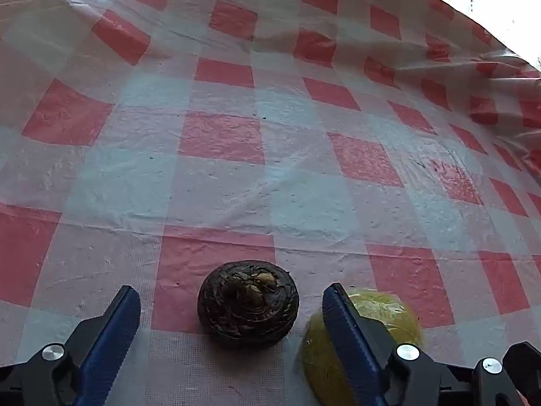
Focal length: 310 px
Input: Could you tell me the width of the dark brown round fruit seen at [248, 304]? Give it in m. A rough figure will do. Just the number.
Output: 0.04
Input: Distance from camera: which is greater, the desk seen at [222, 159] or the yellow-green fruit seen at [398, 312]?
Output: desk
